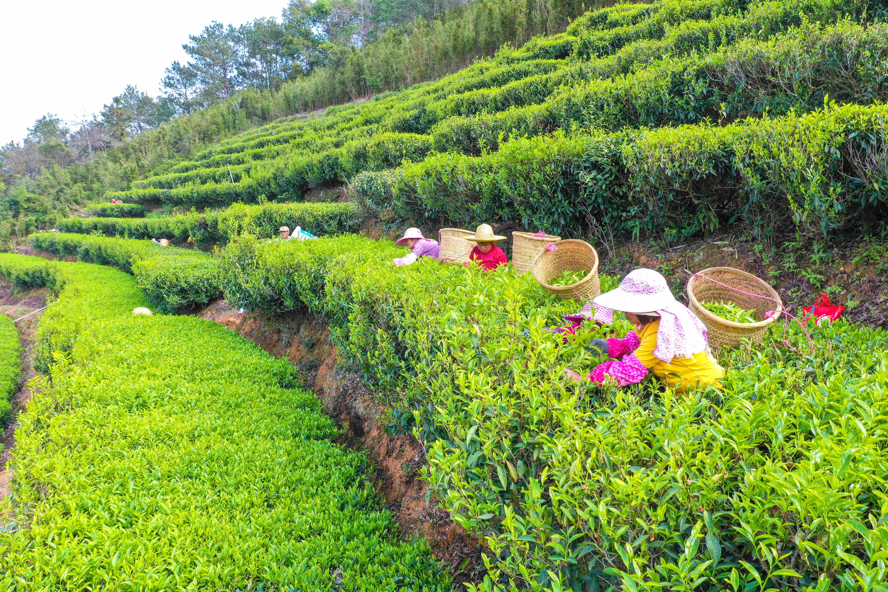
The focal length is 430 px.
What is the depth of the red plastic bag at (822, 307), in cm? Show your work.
Opposite edges: (802, 315), (843, 307)
True size ≈ 34.3 cm
Size in pixels = √((843 - 802)² + (315 - 307)²) = 42 px
Depth = focal length × true size / size in pixels = 430 × 34.3 / 42 = 351.2 cm
